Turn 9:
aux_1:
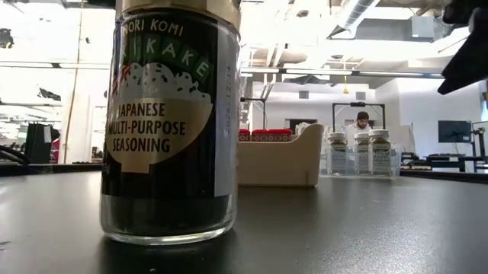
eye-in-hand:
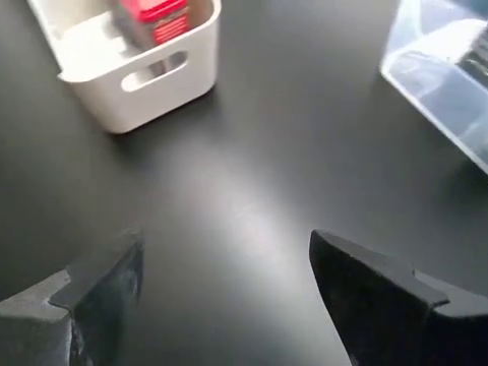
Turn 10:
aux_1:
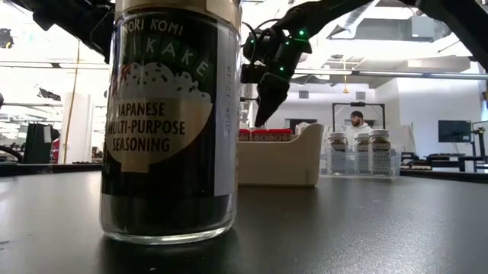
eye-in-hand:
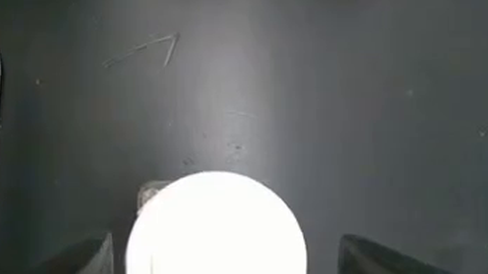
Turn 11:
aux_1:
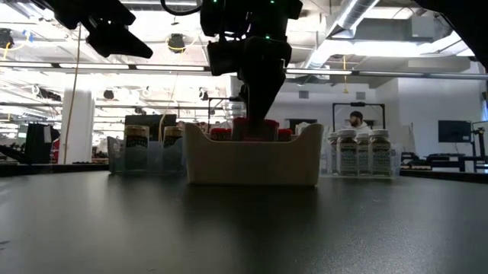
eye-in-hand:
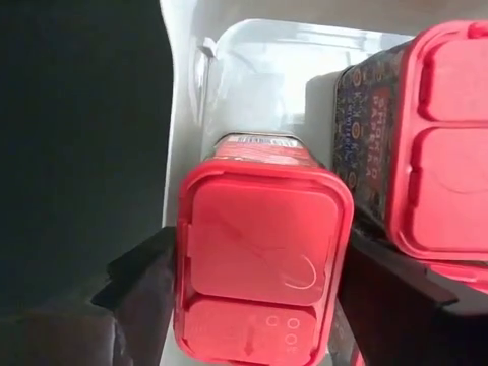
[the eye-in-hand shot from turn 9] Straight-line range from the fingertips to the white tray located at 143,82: 0.201 m.
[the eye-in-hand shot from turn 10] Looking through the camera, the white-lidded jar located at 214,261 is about 0.115 m away.
